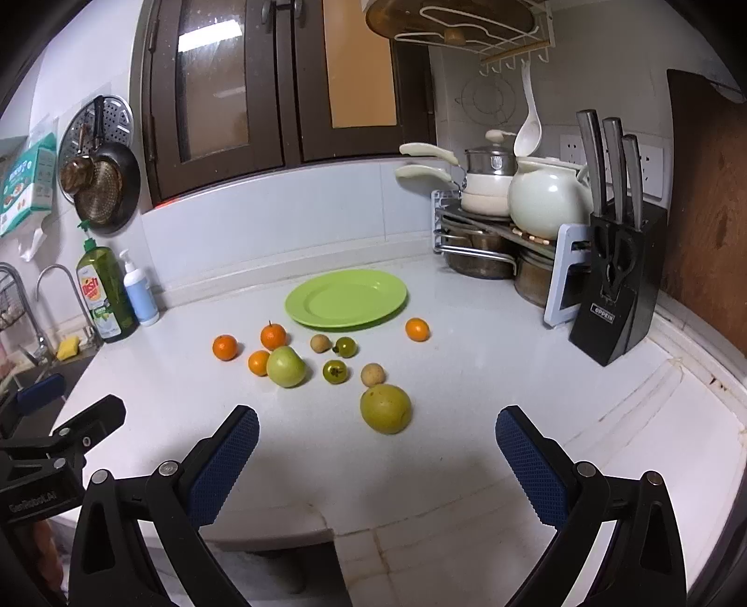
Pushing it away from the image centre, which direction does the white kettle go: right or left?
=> Right.
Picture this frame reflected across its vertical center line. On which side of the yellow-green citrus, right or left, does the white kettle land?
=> Left.
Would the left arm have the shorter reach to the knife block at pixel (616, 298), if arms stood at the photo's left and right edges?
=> No.
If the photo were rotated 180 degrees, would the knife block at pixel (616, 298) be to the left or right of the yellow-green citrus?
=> Left.
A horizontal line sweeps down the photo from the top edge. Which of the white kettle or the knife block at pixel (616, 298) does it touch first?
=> The white kettle.
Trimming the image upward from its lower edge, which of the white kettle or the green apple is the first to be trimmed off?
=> The green apple.
